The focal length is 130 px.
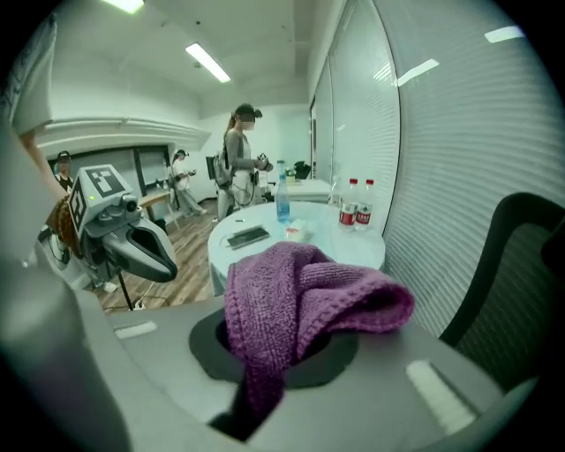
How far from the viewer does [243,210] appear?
85.5 centimetres

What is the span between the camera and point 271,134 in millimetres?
3184

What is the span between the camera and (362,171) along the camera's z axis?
0.840 metres

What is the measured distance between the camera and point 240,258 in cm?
42.6

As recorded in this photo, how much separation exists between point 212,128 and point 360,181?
426.5cm

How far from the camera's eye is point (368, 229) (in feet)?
1.857

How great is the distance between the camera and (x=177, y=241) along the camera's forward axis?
1.991m

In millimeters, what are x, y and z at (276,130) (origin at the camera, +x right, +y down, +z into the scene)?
(-87, -2420, 3119)

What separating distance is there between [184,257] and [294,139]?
3.541 metres

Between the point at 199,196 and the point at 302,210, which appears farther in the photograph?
the point at 199,196

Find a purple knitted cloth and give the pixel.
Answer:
(300, 296)

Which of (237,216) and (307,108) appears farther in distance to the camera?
(307,108)

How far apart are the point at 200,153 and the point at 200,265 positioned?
3.736m

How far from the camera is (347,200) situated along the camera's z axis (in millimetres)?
517

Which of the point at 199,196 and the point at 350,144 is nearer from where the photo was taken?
the point at 350,144

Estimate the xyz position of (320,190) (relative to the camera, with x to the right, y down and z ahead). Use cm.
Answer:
(35.4, -27.7, 111.9)

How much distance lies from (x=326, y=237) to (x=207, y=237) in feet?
6.904

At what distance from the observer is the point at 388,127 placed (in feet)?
1.612
